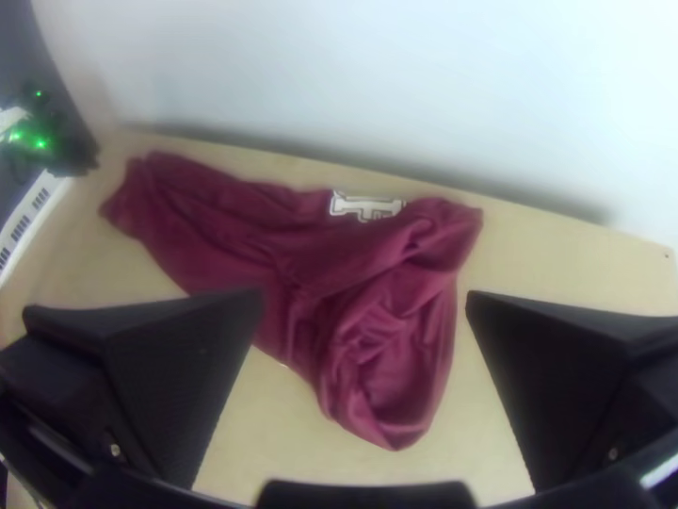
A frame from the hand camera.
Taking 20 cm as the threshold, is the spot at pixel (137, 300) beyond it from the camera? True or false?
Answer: true
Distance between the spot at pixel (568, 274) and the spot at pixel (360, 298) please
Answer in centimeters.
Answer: approximately 24.2 cm
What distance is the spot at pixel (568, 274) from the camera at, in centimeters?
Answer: approximately 30.4 cm
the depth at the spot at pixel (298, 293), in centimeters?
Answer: approximately 34.2 cm
